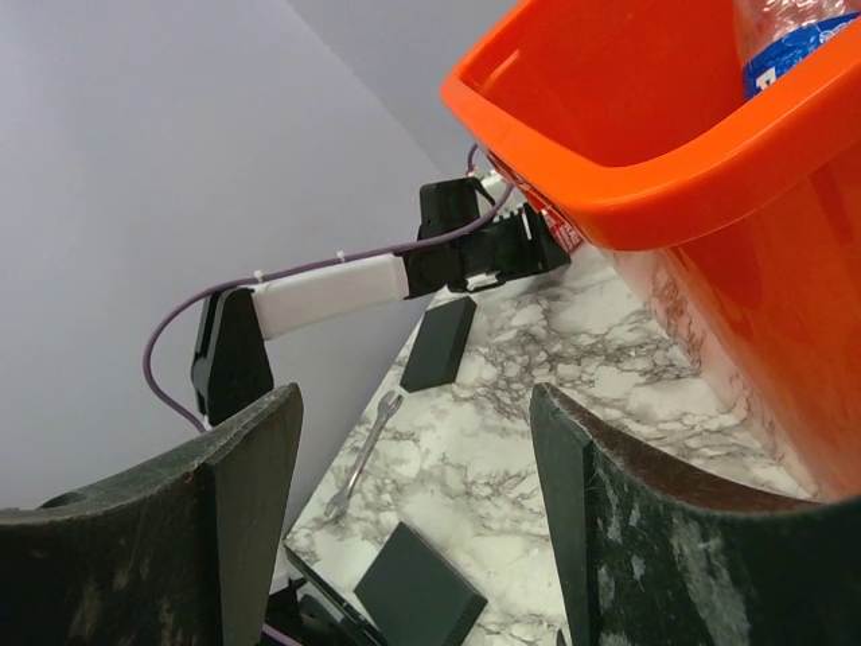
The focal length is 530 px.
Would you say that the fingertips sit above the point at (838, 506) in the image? Yes.
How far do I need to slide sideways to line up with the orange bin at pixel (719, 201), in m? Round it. Right: 0.08 meters.
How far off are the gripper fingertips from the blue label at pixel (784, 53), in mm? About 241 millimeters.
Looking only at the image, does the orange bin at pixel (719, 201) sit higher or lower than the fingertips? Higher.
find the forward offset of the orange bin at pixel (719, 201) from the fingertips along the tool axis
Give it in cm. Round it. About 3 centimeters.
